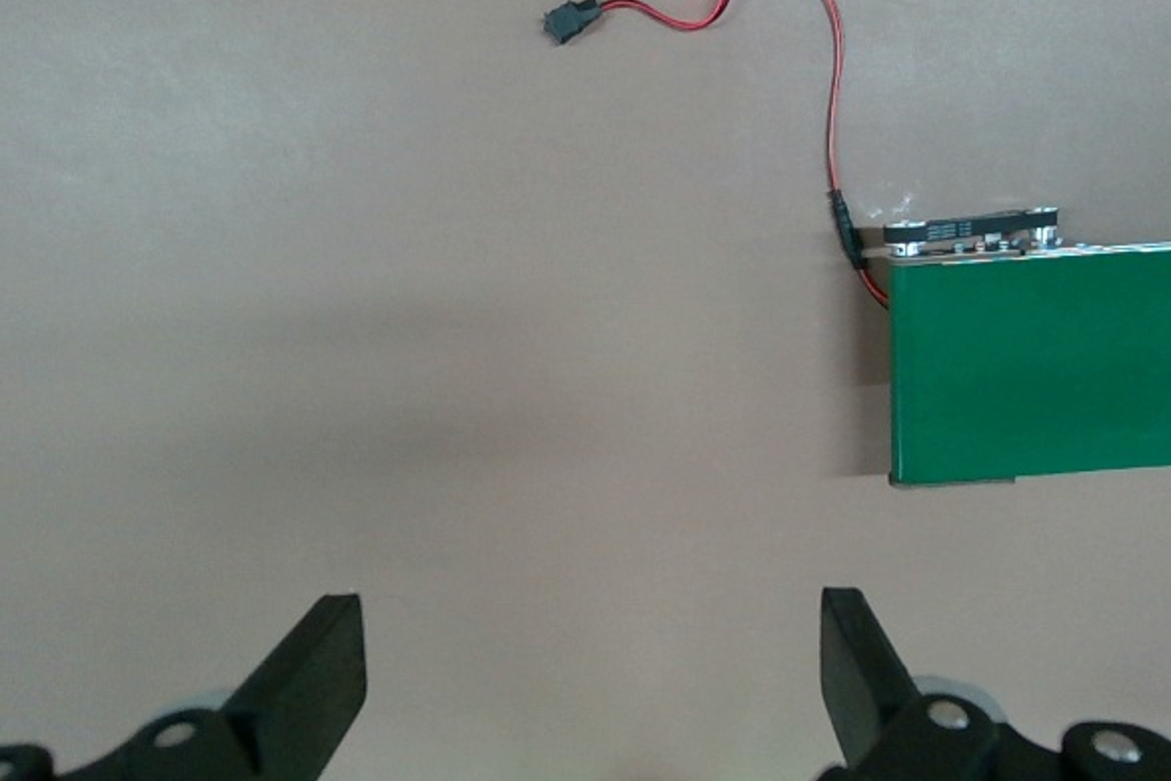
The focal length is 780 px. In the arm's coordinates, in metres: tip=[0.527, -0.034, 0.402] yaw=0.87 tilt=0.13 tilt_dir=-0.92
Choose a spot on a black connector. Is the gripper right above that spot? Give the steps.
Black connector: at (570, 18)
Going straight down, the gripper lands at: (647, 279)
Offset right in the image ~ -0.047 m
Offset up in the image ~ 0.180 m
Image right, in the arm's axes = (cos(yaw), sin(yaw)) = (cos(0.87), sin(0.87)) = (0.645, 0.764)
Image up, in the arm's axes = (-sin(yaw), cos(yaw)) = (-0.764, 0.645)
Move = offset right * image right + offset up * image up = -0.047 * (0.645, 0.764) + 0.180 * (-0.764, 0.645) = (-0.168, 0.080) m
New position = tip + move = (0.527, -0.034) + (-0.168, 0.080) = (0.359, 0.046) m
Distance to move = sqrt((-0.168)**2 + 0.080**2) = 0.186 m
Lined up (within 0.02 m)? 0.186 >= 0.02, so no
